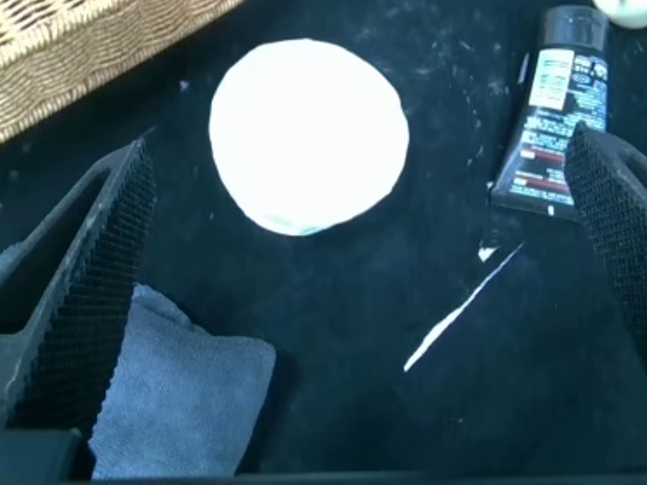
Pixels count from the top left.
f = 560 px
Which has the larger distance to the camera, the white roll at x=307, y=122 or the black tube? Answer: black tube
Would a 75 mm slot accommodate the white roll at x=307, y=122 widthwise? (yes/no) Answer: no
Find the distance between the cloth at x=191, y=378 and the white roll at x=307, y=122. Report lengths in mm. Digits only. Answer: 135
